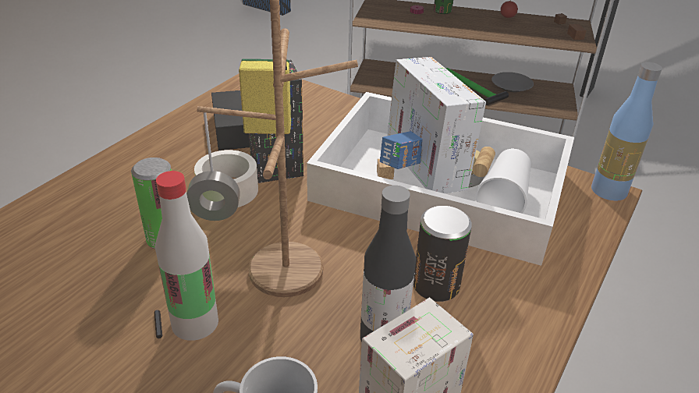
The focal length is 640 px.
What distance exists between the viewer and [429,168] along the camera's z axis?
99.0cm

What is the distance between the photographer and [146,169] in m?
0.874

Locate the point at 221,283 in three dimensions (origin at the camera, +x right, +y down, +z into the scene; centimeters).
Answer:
(-17.9, 12.2, 89.2)

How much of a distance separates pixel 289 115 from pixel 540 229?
39.1 centimetres

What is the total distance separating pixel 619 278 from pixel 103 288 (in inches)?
68.08

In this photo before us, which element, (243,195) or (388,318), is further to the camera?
(243,195)

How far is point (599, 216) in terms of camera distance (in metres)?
1.037

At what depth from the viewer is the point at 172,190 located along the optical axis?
687 mm

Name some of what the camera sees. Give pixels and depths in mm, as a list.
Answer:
- bottle [627, 137]: 1001 mm
- can [441, 253]: 817 mm
- block [384, 171]: 1086 mm

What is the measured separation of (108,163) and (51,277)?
28.3cm

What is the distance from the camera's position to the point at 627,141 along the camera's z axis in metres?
1.005

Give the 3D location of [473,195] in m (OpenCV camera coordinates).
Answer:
(0.207, -0.002, 1.068)

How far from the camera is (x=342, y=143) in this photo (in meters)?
1.104

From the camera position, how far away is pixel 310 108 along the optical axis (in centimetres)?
129.1

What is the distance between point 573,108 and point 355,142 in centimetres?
153.6

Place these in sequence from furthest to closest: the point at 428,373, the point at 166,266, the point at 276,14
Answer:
1. the point at 166,266
2. the point at 276,14
3. the point at 428,373

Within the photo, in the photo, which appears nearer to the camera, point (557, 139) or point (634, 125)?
point (634, 125)

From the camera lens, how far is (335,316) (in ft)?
2.787
